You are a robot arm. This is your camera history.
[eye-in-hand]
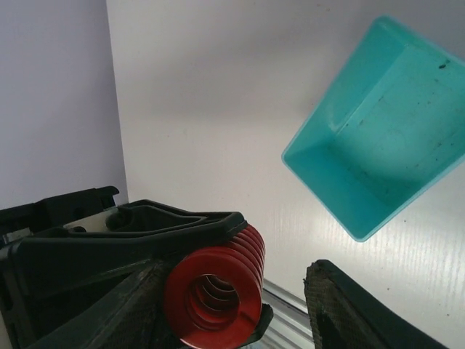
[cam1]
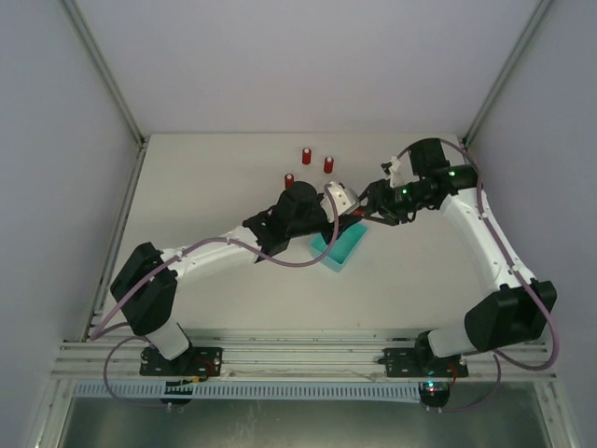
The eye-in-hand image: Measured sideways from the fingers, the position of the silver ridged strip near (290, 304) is 0.08 m right.
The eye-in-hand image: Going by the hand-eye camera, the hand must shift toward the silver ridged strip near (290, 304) down.
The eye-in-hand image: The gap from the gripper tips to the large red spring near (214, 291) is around 0.01 m.
